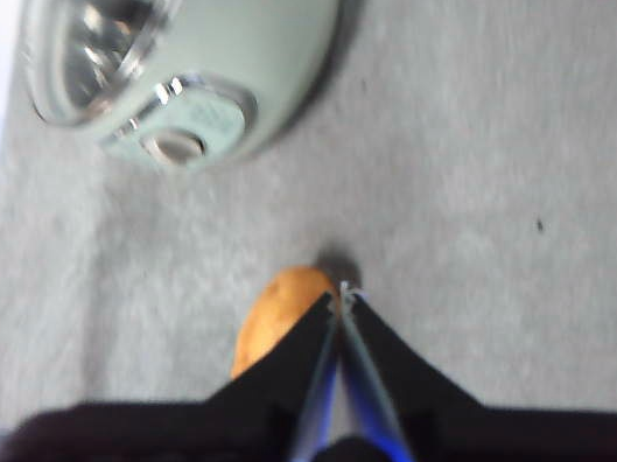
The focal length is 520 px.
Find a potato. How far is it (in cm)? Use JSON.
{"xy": [275, 314], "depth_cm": 32.1}
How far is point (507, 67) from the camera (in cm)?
30.4
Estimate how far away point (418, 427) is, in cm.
6.5
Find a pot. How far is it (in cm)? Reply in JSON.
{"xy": [197, 40], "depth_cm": 31.6}
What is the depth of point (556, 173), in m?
0.276
